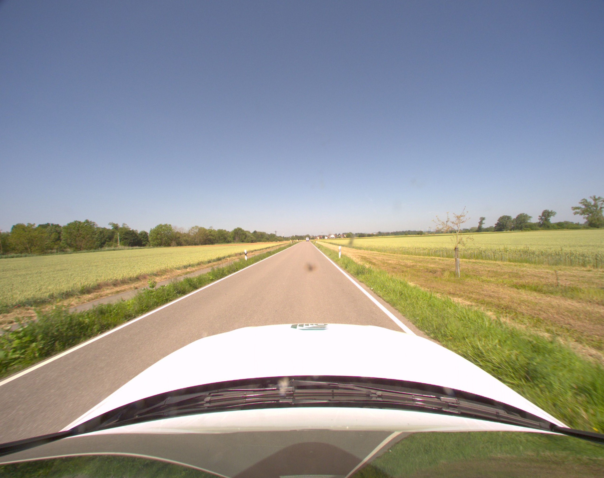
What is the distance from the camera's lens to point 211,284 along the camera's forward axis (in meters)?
8.86

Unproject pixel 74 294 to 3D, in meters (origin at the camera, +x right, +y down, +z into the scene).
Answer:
(-9.61, 2.33, 9.39)

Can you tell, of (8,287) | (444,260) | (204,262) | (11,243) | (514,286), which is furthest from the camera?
(11,243)

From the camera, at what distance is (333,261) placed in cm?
1561

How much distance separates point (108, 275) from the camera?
13.1m

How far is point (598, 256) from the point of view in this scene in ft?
40.3

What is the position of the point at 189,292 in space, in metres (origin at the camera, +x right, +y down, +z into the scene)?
(-3.95, 1.83, 7.65)

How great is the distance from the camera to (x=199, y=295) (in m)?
7.04

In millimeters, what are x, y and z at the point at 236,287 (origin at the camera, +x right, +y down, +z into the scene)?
(-2398, 1695, 7824)

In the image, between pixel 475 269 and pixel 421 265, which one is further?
pixel 421 265

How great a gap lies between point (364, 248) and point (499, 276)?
78.6ft

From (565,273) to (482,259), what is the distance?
577 cm

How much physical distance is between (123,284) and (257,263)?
24.7 feet

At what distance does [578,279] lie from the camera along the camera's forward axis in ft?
30.4

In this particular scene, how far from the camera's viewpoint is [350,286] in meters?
7.15

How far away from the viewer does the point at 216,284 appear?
29.0 feet

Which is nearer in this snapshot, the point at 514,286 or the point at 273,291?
the point at 273,291

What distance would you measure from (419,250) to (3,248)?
387 ft

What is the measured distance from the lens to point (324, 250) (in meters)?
28.1

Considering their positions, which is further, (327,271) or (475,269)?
(475,269)

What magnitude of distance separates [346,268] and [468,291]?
494cm

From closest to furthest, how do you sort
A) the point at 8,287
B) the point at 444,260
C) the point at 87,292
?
the point at 87,292 → the point at 8,287 → the point at 444,260

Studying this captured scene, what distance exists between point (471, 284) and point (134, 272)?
18.2m
